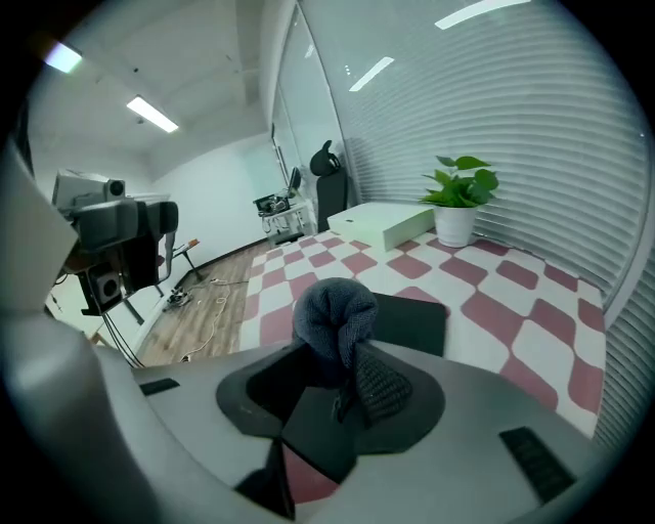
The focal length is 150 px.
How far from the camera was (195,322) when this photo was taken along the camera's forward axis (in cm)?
151.2

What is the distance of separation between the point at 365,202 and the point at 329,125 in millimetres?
562

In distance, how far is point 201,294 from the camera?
216.2 centimetres

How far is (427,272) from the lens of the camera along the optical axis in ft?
0.861

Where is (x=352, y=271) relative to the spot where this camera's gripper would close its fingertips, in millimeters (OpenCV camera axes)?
(56, -35, 223)

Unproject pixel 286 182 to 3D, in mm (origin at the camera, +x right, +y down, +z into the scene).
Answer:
(-1025, -1899, 3318)

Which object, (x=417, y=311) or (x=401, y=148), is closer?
(x=417, y=311)

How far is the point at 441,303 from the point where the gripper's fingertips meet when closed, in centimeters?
19.4

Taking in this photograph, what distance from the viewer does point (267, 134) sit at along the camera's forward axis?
9.274ft

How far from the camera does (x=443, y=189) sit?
0.936 feet

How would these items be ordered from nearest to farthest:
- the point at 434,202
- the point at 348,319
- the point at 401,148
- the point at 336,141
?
the point at 348,319, the point at 434,202, the point at 401,148, the point at 336,141

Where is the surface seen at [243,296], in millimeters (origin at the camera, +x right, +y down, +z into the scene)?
(-1110, 424, 1806)

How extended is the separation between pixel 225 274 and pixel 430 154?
10.688ft

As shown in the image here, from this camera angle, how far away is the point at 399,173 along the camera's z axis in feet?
1.768

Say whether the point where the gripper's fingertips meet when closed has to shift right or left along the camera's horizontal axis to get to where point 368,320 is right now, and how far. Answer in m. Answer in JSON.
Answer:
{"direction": "right", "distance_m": 0.034}

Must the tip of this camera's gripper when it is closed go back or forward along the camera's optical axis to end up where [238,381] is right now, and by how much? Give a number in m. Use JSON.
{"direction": "back", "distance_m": 0.059}

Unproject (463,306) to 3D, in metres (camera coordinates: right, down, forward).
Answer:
(0.191, 0.062, 0.176)

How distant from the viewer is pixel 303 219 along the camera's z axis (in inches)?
92.08

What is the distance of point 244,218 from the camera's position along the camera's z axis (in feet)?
11.046

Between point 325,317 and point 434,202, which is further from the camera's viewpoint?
point 434,202

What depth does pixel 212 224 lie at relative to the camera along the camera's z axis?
10.335 ft

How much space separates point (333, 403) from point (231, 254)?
4281mm

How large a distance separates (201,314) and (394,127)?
2.582 m

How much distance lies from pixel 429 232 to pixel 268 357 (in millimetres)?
492

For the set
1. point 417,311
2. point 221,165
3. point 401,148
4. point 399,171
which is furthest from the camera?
point 221,165

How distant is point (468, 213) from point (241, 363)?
1.351 feet

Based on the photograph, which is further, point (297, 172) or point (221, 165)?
point (221, 165)
